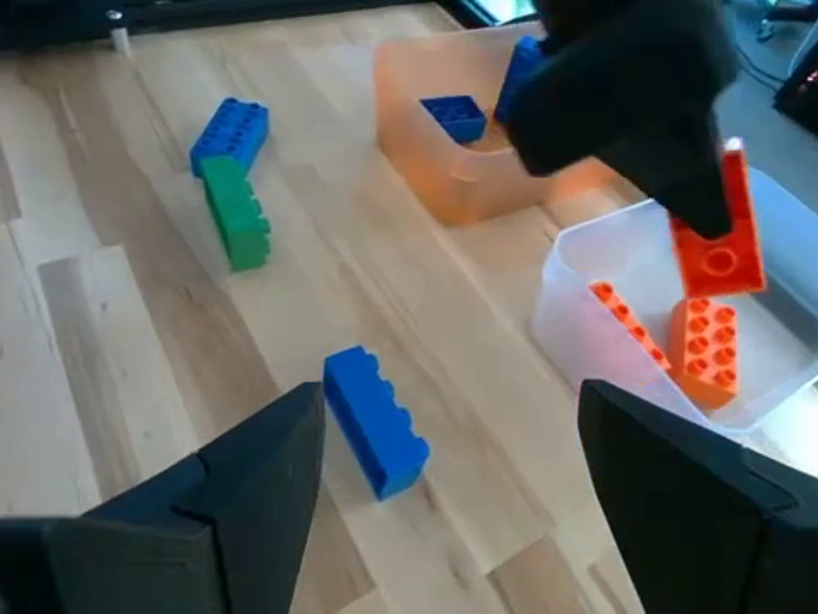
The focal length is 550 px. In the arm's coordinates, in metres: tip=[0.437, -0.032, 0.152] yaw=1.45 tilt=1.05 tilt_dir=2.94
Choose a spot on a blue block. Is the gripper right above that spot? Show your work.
Blue block: at (389, 449)
Going straight down, the gripper lands at: (381, 588)
Error right in the picture ≈ -0.001 m
Error up in the picture ≈ 0.049 m
Picture right, in the arm's axes = (cos(yaw), sin(yaw)) = (cos(1.45), sin(1.45)) = (0.121, 0.993)
Picture up, in the arm's axes = (-sin(yaw), cos(yaw)) = (-0.993, 0.121)
Move = error right × picture right + error up × picture up = -0.001 × (0.121, 0.993) + 0.049 × (-0.993, 0.121) = (-0.049, 0.005) m
New position = tip + move = (0.437, -0.032) + (-0.049, 0.005) = (0.388, -0.027) m
Distance to move = √((-0.049)² + 0.005²) = 0.049 m
Lined up (within 0.02 m)? 0.049 ≥ 0.02, so no
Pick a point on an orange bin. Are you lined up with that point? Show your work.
Orange bin: at (472, 185)
Going straight down, the gripper lands at: (381, 588)
Error right in the picture ≈ 0.046 m
Error up in the picture ≈ 0.218 m
Picture right, in the arm's axes = (cos(yaw), sin(yaw)) = (cos(1.45), sin(1.45)) = (0.121, 0.993)
Picture up, in the arm's axes = (-sin(yaw), cos(yaw)) = (-0.993, 0.121)
Move = error right × picture right + error up × picture up = 0.046 × (0.121, 0.993) + 0.218 × (-0.993, 0.121) = (-0.211, 0.072) m
New position = tip + move = (0.437, -0.032) + (-0.211, 0.072) = (0.226, 0.040) m
Distance to move = √((-0.211)² + 0.072²) = 0.223 m
Lined up (within 0.02 m)? 0.223 ≥ 0.02, so no
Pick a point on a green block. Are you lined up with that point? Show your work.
Green block: at (242, 222)
Going straight down, the gripper lands at: (381, 588)
Error right in the picture ≈ -0.084 m
Error up in the picture ≈ 0.172 m
Picture right, in the arm's axes = (cos(yaw), sin(yaw)) = (cos(1.45), sin(1.45)) = (0.121, 0.993)
Picture up, in the arm's axes = (-sin(yaw), cos(yaw)) = (-0.993, 0.121)
Move = error right × picture right + error up × picture up = -0.084 × (0.121, 0.993) + 0.172 × (-0.993, 0.121) = (-0.181, -0.063) m
New position = tip + move = (0.437, -0.032) + (-0.181, -0.063) = (0.256, -0.095) m
Distance to move = √((-0.181)² + (-0.063)²) = 0.192 m
Lined up (within 0.02 m)? 0.192 ≥ 0.02, so no
